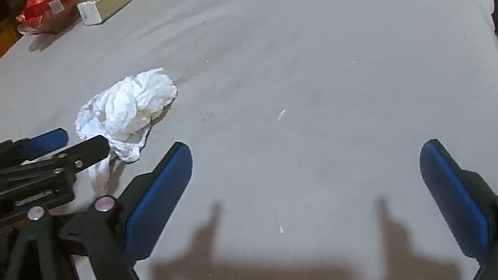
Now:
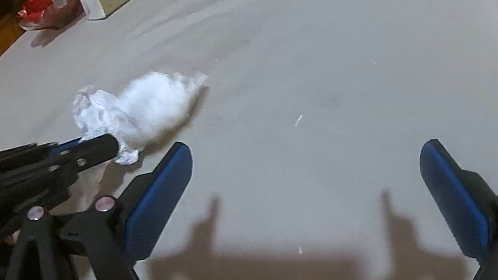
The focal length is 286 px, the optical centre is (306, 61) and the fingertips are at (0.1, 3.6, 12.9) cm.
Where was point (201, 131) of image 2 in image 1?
[196, 128]
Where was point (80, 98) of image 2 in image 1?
[80, 100]
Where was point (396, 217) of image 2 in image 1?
[391, 220]
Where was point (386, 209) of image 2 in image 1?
[382, 212]
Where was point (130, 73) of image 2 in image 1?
[129, 74]
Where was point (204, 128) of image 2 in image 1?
[199, 125]
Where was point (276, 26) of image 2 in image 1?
[264, 30]
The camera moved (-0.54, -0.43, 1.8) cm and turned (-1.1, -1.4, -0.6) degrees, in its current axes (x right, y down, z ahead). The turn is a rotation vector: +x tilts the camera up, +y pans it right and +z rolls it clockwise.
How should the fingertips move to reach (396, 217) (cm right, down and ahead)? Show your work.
In image 1: (391, 220)
Lens distortion: too large to triangulate
Estimated depth ≈ 13.9 cm
Right of the camera ≈ 5.1 cm
Down from the camera ≈ 8.9 cm
From the fingertips = (right, down, depth) - fingertips = (5.1, 8.9, 13.9) - (0.1, 3.6, 12.9) = (5.0, 5.3, 1.0) cm
Between the fingers? no
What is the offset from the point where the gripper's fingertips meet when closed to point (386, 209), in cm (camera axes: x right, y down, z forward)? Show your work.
In image 1: (382, 212)
Lens distortion: too large to triangulate
Estimated depth ≈ 14.4 cm
Right of the camera ≈ 4.7 cm
Down from the camera ≈ 8.6 cm
From the fingertips = (right, down, depth) - fingertips = (4.7, 8.6, 14.4) - (0.1, 3.6, 12.9) = (4.6, 5.0, 1.5) cm
Between the fingers? no
